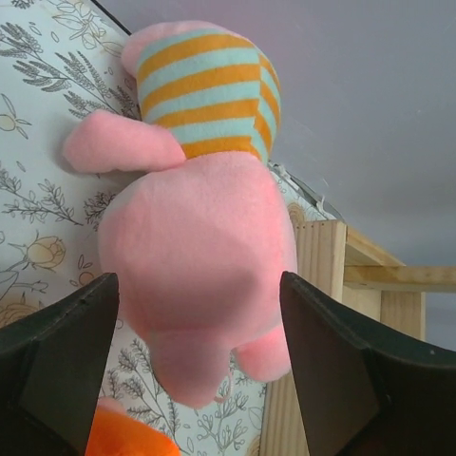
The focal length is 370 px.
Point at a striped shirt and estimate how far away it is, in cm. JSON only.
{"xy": [208, 85], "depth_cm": 18.3}
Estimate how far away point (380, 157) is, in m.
0.314
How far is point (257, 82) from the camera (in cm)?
19.1
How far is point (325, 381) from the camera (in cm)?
9.5
